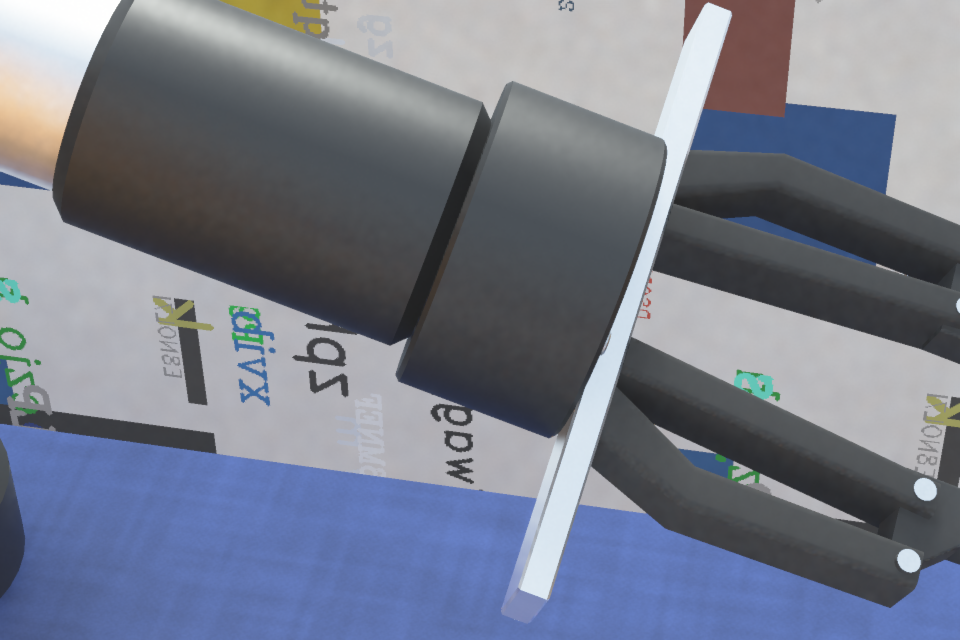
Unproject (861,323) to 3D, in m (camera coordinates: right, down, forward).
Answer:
(0.077, 0.001, 0.424)

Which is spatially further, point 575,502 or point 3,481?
point 3,481

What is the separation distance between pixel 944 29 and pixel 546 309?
0.389 meters

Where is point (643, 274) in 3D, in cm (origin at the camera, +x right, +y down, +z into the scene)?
(3.1, -0.9, 40.5)

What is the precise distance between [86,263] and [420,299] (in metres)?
0.513

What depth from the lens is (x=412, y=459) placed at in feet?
3.004

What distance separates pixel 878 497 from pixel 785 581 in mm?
172

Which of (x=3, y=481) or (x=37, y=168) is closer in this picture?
(x=37, y=168)

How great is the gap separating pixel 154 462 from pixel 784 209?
0.245m

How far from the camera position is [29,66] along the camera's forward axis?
38.6cm

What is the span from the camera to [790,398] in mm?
848

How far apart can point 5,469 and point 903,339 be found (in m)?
0.252

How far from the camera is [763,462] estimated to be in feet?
1.329

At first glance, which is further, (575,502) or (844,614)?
(844,614)

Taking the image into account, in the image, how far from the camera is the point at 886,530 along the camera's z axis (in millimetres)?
402

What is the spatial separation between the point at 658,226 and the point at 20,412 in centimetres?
59.2

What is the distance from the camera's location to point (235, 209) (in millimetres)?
385

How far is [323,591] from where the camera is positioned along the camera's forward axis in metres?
0.567

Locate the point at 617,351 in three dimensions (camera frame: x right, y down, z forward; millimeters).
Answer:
(26, 6, 398)

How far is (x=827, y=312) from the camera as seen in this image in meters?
0.423

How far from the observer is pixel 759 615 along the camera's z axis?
55.8cm
